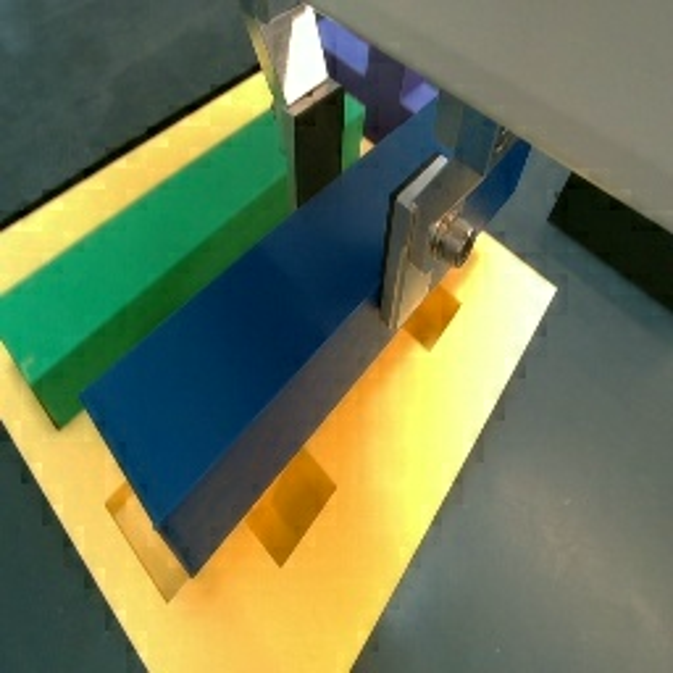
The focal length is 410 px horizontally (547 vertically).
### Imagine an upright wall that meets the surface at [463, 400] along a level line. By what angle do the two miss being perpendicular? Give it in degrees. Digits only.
1

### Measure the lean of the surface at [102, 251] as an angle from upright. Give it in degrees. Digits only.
89

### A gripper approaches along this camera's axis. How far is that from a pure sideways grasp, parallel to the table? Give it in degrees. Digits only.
54

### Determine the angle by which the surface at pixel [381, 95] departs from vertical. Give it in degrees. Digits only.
5

